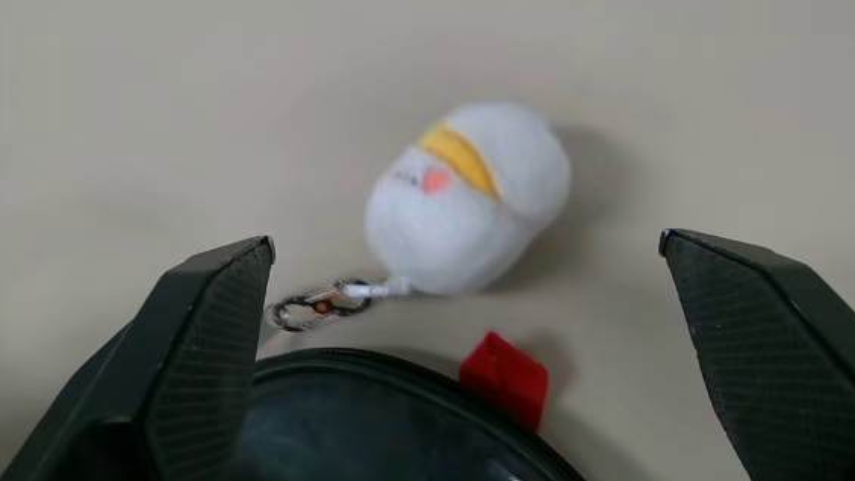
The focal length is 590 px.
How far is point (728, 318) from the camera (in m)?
0.083
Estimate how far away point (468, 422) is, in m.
0.153
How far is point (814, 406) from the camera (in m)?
0.065
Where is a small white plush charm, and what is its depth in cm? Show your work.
Position in the image: (466, 197)
Opposite edges: (390, 272), (546, 126)
Span in the image = sqrt((546 - 390)^2 + (272 - 126)^2) = 214 px
Real span ≈ 6.4 cm
Distance = focal length * real span / span in the image = 590 * 6.4 / 214 = 17.6 cm
